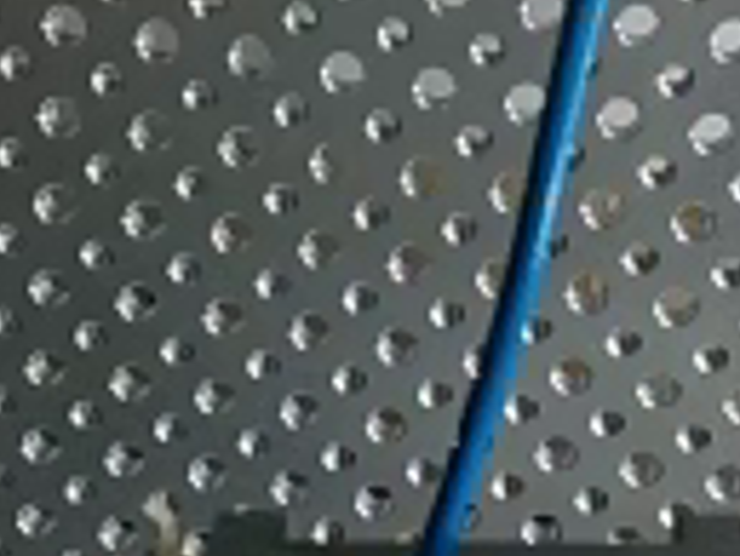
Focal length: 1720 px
Query: Could you estimate how far the point at (163,65) is from the camera?
(A) 3 in
(B) 31 in
(C) 15 in
(D) 7 in
Result: C
Query: Could you estimate how far the point at (364,518) is from the camera?
(A) 16 in
(B) 24 in
Result: A
Query: Could you estimate how far the point at (83,553) is from the camera?
(A) 27 in
(B) 16 in
Result: B
Query: Could you estimate how far the point at (83,134) is from the camera?
(A) 15 in
(B) 10 in
(C) 7 in
Result: A
Query: Could you estimate how far the point at (421,14) is from the camera?
(A) 14 in
(B) 23 in
(C) 38 in
(D) 9 in
Result: A
